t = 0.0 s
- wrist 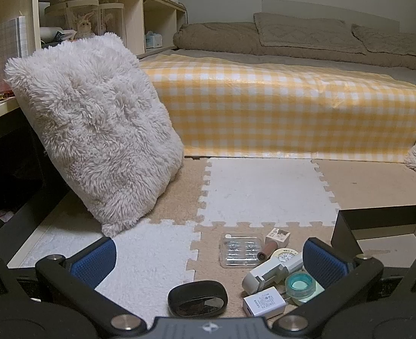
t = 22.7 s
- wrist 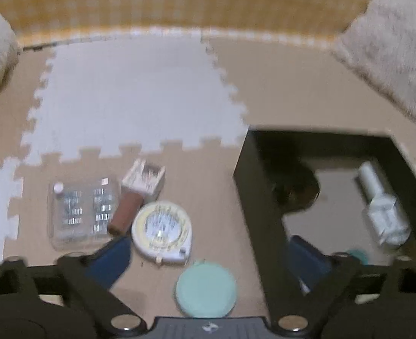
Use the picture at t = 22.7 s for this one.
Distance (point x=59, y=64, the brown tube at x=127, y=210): 12.7 in.
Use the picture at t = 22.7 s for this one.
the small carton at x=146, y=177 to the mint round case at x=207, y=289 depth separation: 2.0 in.
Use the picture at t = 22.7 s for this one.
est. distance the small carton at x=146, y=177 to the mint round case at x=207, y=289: 4.5 in.
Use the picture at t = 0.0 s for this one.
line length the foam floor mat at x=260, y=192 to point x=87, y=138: 14.7 in.
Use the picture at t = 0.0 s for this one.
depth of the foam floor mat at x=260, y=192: 24.1 in.
